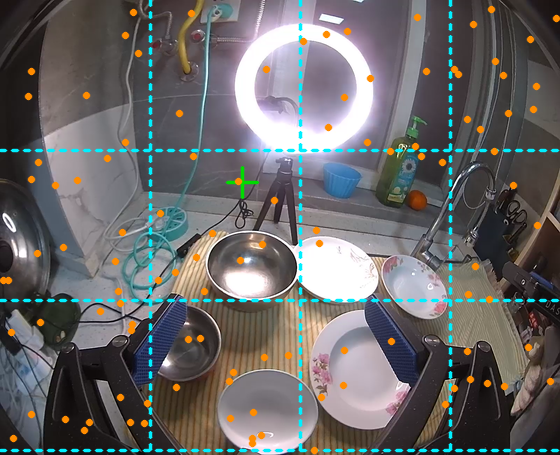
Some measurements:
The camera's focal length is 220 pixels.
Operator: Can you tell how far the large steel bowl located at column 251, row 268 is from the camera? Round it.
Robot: 0.37 m.
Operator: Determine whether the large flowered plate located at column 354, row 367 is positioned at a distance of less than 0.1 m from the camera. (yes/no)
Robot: No.
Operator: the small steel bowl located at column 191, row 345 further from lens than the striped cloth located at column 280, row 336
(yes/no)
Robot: No.
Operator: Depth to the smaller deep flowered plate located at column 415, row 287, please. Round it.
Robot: 0.41 m.
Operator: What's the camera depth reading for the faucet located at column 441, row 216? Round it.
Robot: 0.40 m.
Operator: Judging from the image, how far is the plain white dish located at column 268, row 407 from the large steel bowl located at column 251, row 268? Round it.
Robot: 0.23 m.
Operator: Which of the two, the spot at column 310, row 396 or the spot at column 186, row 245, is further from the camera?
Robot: The spot at column 186, row 245.
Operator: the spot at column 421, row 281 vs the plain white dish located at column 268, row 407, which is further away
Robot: The spot at column 421, row 281.
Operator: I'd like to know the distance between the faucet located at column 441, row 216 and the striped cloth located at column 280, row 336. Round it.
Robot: 0.45 m.
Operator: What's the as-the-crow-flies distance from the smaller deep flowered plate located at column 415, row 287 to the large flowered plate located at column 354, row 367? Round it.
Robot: 0.26 m.
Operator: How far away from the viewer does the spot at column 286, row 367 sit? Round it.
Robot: 0.27 m.
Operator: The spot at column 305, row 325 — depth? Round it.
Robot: 0.32 m.
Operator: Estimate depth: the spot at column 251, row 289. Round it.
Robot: 0.36 m.
